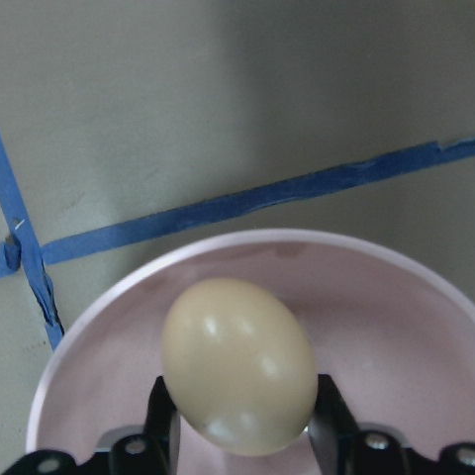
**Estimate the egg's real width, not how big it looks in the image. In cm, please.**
4.8

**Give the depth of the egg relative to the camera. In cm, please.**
13.3

